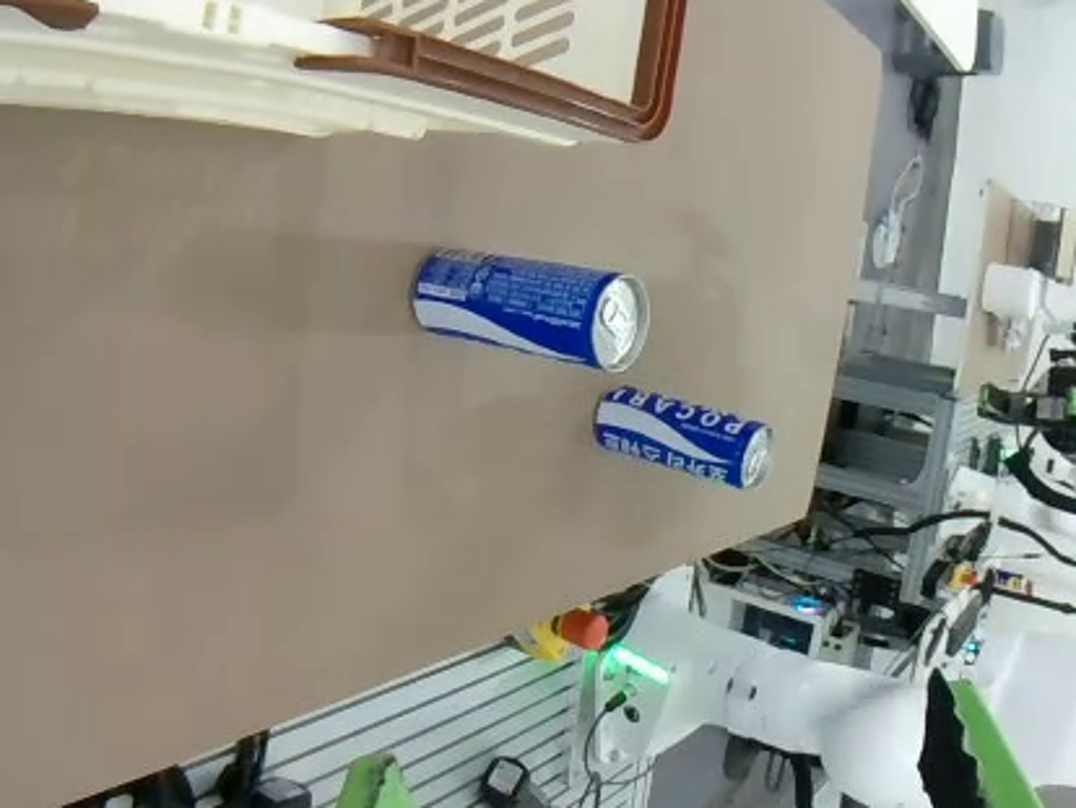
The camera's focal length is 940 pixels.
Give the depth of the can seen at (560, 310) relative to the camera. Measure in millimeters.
478
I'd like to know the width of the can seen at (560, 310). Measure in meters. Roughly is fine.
0.05
